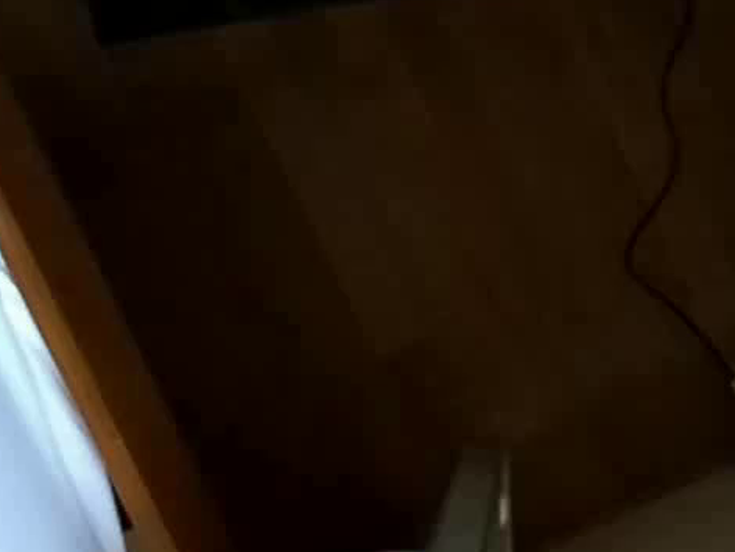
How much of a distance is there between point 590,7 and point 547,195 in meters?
0.21

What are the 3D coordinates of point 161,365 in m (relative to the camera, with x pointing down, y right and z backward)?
(0.102, -0.223, -1.346)

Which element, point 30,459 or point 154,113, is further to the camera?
point 154,113

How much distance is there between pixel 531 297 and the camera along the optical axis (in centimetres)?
127.6

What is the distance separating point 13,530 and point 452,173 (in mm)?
724

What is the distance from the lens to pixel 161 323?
1.34 meters

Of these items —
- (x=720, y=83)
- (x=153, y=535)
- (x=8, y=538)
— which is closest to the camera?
(x=8, y=538)

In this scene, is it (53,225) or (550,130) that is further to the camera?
(550,130)

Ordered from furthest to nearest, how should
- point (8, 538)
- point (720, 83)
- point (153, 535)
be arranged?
point (720, 83)
point (153, 535)
point (8, 538)

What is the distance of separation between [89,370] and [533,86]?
26.18 inches

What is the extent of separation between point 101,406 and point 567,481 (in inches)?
25.66

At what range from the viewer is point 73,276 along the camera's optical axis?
31.79 inches

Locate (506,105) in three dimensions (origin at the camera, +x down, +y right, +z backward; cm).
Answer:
(-18.9, 15.5, -127.2)

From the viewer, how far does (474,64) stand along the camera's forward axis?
127.6cm

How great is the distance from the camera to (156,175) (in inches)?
52.52

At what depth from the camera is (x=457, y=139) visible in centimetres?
128.4

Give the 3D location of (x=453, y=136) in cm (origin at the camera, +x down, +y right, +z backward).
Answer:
(-15.4, 9.7, -128.4)

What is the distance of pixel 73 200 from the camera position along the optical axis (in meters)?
1.35

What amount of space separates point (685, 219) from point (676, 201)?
0.071ft

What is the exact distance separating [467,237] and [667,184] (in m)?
0.23

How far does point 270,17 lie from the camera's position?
3.965 feet

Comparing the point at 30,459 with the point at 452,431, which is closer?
the point at 30,459

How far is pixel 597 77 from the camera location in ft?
4.11
